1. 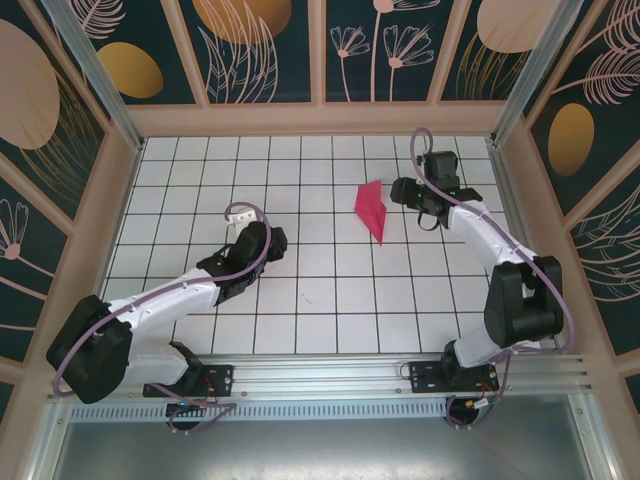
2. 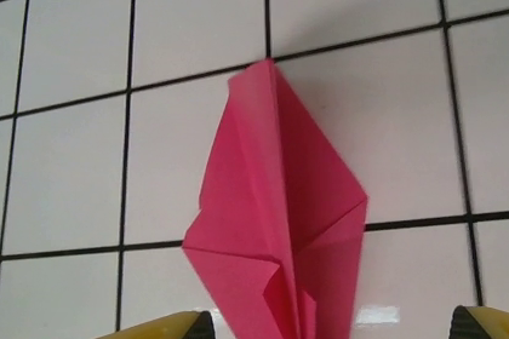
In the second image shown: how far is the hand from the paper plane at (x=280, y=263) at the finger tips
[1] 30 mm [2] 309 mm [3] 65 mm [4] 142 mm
[4]

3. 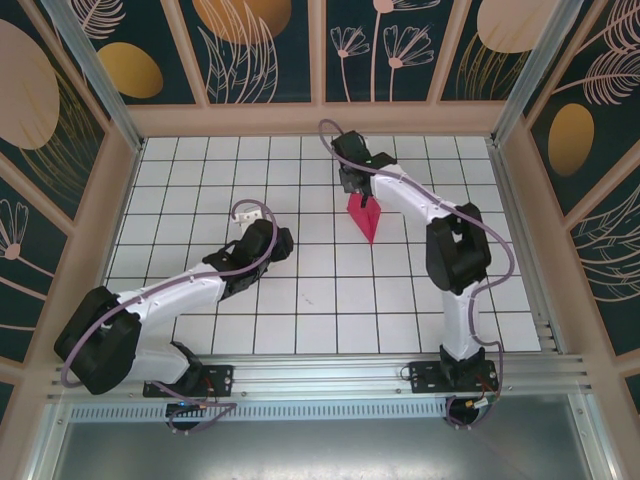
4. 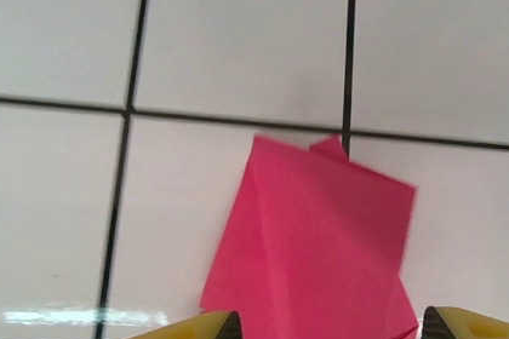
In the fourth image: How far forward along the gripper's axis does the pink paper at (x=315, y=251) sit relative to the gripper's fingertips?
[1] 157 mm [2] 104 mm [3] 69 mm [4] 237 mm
[2]

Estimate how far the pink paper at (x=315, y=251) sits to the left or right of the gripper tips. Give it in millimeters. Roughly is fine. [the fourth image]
5 mm left

